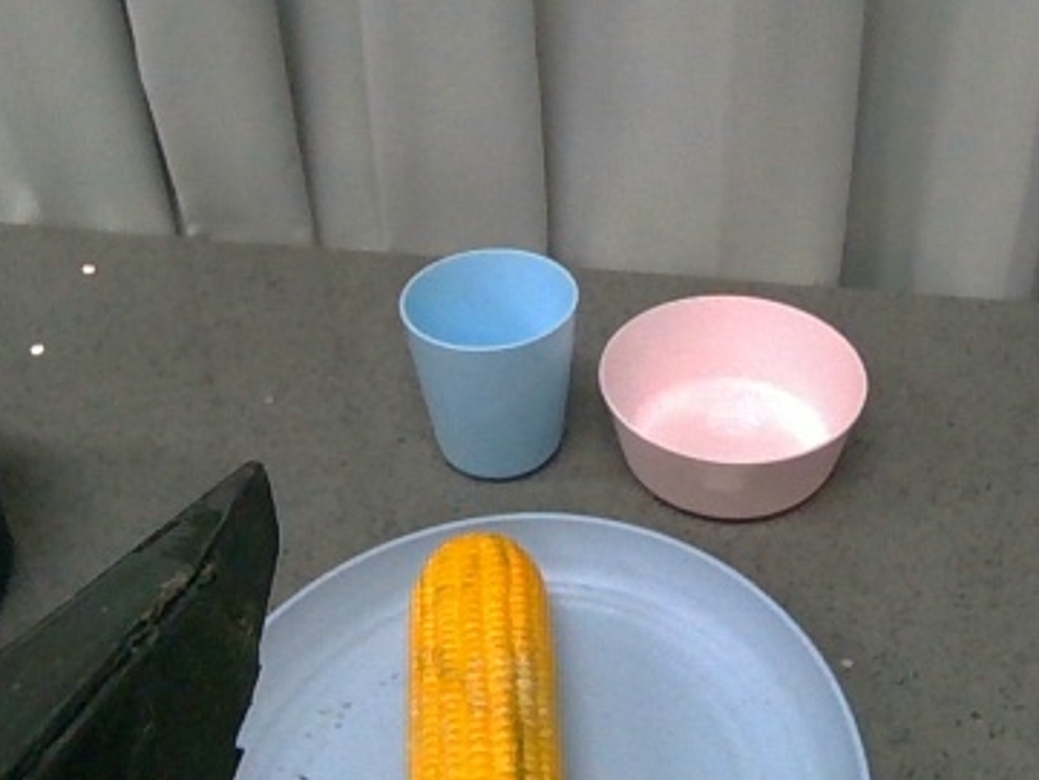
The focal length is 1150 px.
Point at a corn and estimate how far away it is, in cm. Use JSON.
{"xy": [484, 666], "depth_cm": 36.7}
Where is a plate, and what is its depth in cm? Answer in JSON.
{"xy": [715, 752], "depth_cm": 39.1}
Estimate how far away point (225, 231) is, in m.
0.698
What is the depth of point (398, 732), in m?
0.398
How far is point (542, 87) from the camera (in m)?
0.635
